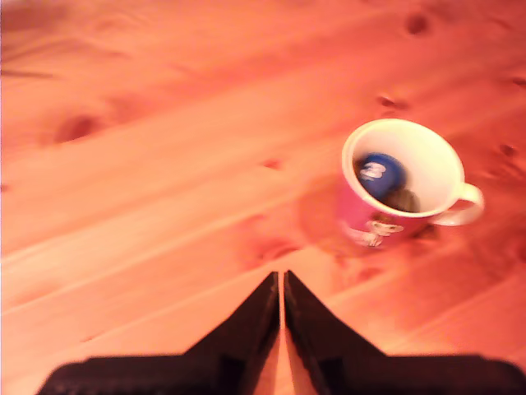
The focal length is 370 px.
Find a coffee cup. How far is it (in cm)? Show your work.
Pixel: (436, 169)
Opposite edges: (342, 194), (460, 160)
Size in pixels = √((460 - 342)² + (194 - 160)²) = 123 px
Real size ≈ 8.6 cm
Distance from the camera = focal length × real size / size in pixels = 370 × 8.6 / 123 = 25.9 cm
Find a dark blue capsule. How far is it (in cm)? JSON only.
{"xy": [380, 173], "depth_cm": 29.5}
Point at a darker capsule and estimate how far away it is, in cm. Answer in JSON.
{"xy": [403, 197], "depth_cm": 30.1}
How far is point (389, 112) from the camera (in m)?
0.395
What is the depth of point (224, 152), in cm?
36.5
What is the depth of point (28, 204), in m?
0.331
